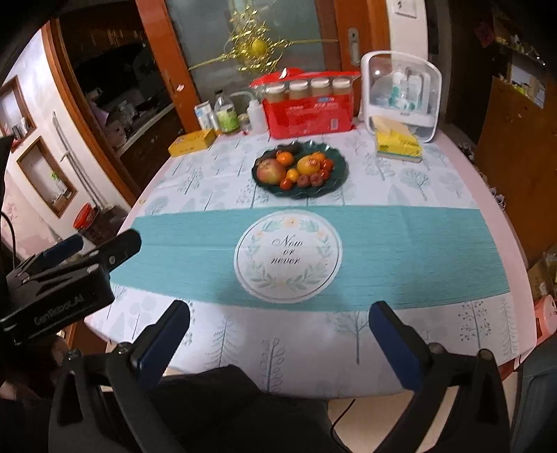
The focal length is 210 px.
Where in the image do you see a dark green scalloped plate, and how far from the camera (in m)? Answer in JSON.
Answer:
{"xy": [339, 174], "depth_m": 0.479}

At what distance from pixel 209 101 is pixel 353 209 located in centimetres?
77.6

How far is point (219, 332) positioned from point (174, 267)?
18.8 centimetres

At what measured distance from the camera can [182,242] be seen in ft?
1.53

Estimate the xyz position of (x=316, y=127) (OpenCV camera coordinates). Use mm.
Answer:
(123, -371, 628)

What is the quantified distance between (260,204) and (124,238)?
38.8cm

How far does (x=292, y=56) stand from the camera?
1.921 ft

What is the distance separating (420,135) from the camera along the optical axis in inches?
21.54

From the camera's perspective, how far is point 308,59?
59.4 centimetres

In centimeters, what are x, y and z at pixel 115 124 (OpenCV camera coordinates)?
(-123.8, -87.4, 106.8)

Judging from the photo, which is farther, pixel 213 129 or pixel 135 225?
pixel 213 129

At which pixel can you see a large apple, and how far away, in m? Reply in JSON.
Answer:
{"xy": [271, 171], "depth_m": 0.472}

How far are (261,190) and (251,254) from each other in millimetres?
188

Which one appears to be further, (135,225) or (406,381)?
(135,225)

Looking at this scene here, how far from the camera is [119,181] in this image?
1125 millimetres

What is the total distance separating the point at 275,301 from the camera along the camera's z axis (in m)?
0.35

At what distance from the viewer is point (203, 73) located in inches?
25.19

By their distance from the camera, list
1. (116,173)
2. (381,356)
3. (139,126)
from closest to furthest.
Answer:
(381,356) < (116,173) < (139,126)

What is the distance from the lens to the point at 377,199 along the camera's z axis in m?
0.44
